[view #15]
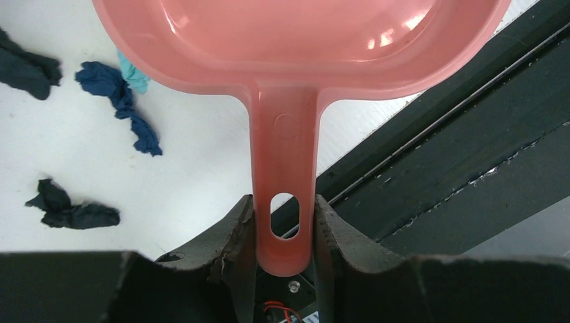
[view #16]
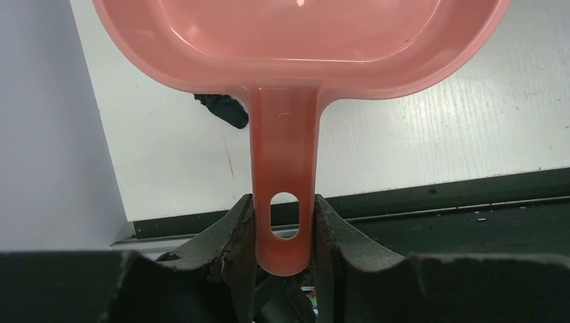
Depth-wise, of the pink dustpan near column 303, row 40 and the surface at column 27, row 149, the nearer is the pink dustpan near column 303, row 40.
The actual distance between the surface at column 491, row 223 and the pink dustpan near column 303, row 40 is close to 325 millimetres.
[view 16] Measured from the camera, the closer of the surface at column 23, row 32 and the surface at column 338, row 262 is the surface at column 338, row 262.
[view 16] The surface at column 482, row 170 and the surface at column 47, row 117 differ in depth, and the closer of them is the surface at column 482, row 170.
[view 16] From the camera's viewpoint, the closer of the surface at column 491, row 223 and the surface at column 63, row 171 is the surface at column 491, row 223.
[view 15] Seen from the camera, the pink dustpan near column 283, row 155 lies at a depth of 111 millimetres.
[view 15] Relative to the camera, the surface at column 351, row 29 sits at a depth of 126 millimetres.
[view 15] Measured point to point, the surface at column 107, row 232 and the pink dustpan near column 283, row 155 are 339 millimetres apart.
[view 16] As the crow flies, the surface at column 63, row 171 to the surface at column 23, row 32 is 200 millimetres.
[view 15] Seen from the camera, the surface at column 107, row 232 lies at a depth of 354 millimetres.
